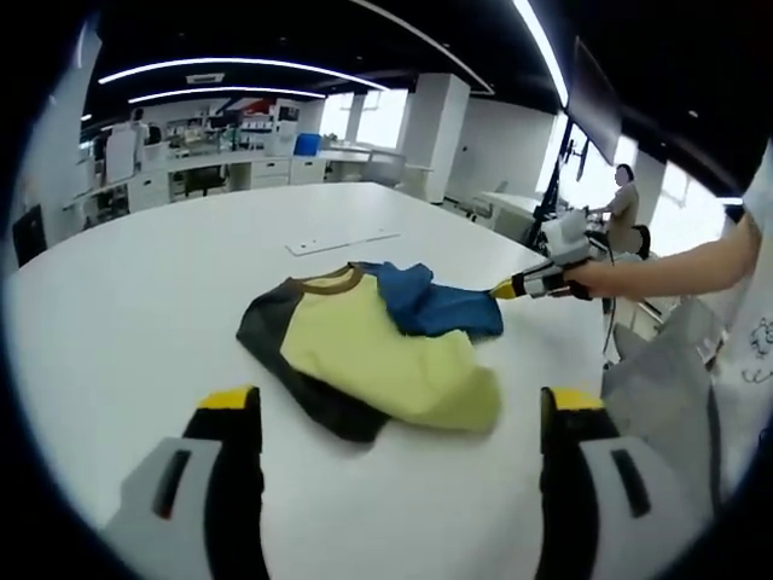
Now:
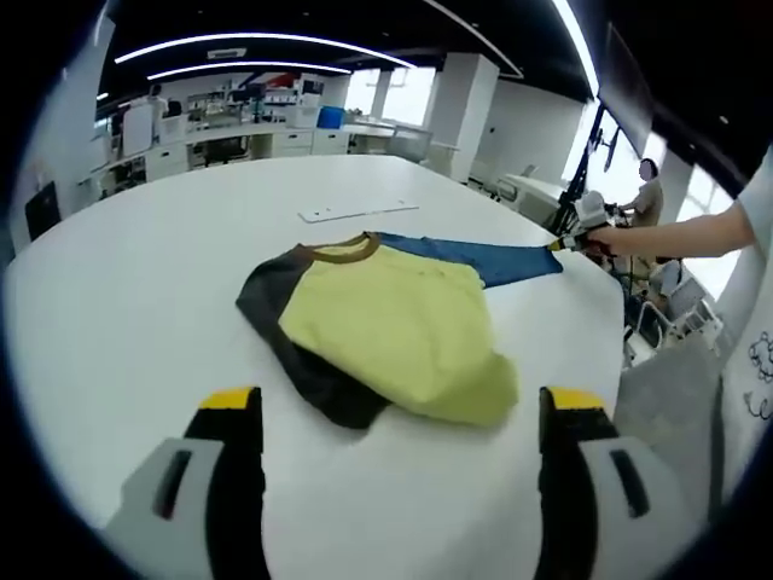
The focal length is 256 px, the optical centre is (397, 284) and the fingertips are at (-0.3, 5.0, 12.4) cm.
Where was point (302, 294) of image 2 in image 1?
[298, 324]
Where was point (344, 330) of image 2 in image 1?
[341, 356]
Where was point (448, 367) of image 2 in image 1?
[437, 383]
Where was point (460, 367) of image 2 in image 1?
[448, 382]
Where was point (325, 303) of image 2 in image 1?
[320, 332]
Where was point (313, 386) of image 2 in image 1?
[319, 407]
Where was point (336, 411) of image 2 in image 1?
[343, 428]
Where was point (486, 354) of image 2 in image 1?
[470, 369]
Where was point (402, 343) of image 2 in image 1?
[394, 365]
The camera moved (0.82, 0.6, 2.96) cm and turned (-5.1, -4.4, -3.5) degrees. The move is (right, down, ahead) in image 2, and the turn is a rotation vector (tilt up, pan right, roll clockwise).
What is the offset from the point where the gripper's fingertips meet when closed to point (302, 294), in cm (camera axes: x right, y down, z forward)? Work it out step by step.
Match in image 1: (298, 324)
Lens distortion: too large to triangulate
Depth ≈ 28.9 cm
Right of the camera ≈ -11.3 cm
Down from the camera ≈ 1.2 cm
From the fingertips = (right, down, depth) - fingertips = (-11.3, 1.2, 28.9) - (-0.3, 5.0, 12.4) = (-11.0, -3.8, 16.5) cm
Between the fingers? no
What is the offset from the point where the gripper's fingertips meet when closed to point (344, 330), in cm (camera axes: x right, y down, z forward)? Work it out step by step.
Match in image 1: (341, 356)
Lens distortion: too large to triangulate
Depth ≈ 24.6 cm
Right of the camera ≈ -5.3 cm
Down from the camera ≈ 4.6 cm
From the fingertips = (right, down, depth) - fingertips = (-5.3, 4.6, 24.6) - (-0.3, 5.0, 12.4) = (-5.0, -0.4, 12.2) cm
Between the fingers? no
